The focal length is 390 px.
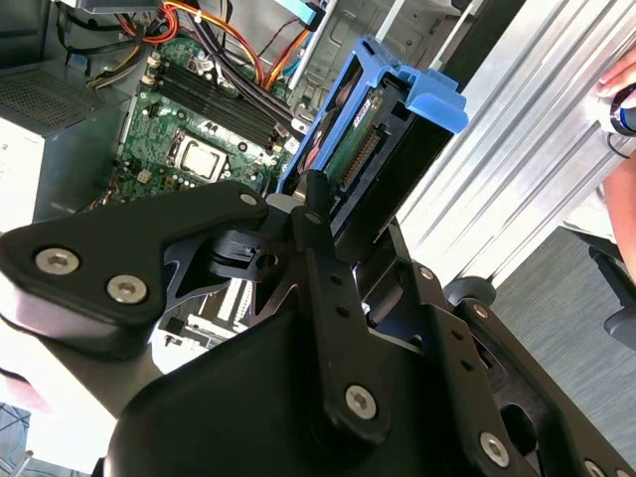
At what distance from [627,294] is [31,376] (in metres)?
0.992

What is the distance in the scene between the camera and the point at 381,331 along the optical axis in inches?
4.81

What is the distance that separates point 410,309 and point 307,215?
0.130ft

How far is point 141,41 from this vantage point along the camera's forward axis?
364 mm

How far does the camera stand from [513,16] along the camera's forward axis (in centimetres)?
23.6

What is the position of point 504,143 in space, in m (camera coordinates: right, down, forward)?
(0.215, -0.106, 0.448)

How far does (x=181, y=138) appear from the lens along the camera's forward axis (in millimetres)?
444

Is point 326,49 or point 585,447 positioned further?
point 326,49

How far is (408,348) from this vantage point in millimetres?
92

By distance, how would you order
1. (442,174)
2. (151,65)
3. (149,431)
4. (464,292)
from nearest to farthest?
(149,431) → (151,65) → (442,174) → (464,292)

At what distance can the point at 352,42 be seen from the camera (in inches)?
15.83

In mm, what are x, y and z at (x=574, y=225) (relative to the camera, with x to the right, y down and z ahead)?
(504, -22, 762)

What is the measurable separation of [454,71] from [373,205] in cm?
17.0

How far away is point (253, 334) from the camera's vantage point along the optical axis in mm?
77

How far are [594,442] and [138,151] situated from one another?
484 millimetres

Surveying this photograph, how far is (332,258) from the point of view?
0.098 m

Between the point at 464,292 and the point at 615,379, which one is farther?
the point at 615,379

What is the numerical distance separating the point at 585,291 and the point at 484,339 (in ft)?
5.907

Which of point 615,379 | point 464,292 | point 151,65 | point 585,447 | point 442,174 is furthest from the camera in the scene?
point 615,379

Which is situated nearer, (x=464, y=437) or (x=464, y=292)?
(x=464, y=437)

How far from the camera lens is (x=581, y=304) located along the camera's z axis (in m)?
1.600

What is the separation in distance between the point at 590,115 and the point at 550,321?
149.8cm

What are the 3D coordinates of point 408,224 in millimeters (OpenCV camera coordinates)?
(119, -16, 509)
